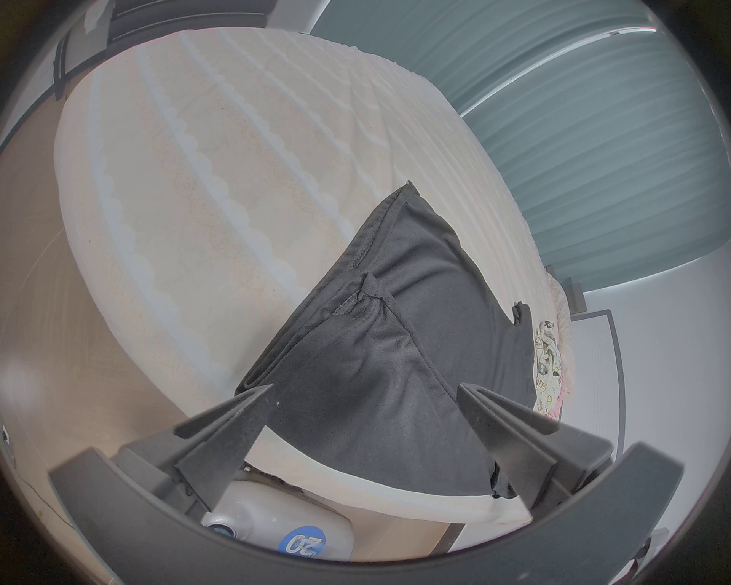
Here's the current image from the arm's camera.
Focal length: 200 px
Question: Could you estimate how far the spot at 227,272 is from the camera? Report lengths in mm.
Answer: 117 mm

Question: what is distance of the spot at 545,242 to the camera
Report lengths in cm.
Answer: 124.4 cm

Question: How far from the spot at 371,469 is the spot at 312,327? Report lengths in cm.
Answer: 12.9 cm

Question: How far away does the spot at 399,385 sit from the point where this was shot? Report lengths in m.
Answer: 0.165 m

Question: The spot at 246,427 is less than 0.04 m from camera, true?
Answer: Nope

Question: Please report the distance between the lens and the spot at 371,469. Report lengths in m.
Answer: 0.131 m

